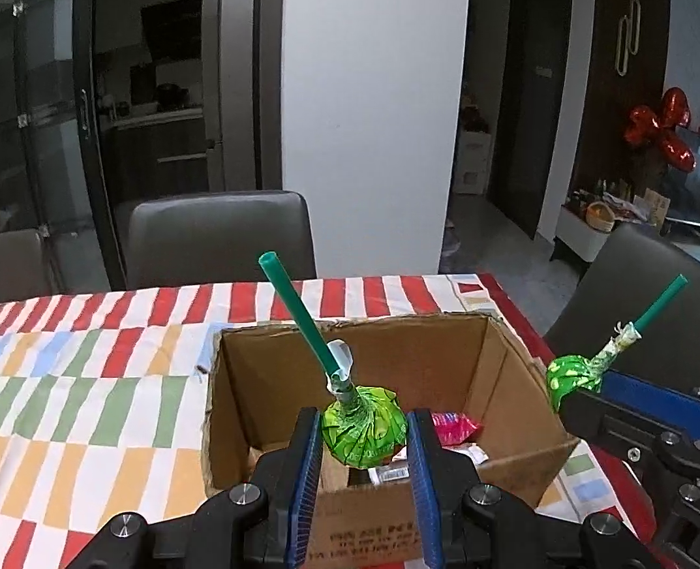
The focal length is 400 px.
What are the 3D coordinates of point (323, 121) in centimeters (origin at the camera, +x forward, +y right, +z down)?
(123.0, -8.7, -53.3)

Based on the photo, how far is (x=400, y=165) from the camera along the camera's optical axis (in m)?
1.34

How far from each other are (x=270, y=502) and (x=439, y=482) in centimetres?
3.9

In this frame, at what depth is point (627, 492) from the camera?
30.4cm

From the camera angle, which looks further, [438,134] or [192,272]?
[438,134]

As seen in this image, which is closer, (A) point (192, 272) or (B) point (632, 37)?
(A) point (192, 272)

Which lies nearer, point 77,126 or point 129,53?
point 77,126

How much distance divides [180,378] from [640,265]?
810 millimetres

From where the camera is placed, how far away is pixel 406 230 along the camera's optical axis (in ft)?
4.82

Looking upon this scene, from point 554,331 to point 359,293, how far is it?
0.49m

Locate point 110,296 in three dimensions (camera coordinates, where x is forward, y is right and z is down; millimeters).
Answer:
(607, -415, 13)

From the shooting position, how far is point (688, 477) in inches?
2.76

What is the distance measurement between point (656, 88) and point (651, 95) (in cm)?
7.5

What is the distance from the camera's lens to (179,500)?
31.0 cm

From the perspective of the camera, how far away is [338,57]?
112.5 centimetres

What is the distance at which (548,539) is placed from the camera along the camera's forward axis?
0.204ft

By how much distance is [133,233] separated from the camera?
702 mm

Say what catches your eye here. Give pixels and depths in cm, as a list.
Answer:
- green lollipop (366, 426): 10.6 cm
- cardboard box (265, 370): 31.7 cm
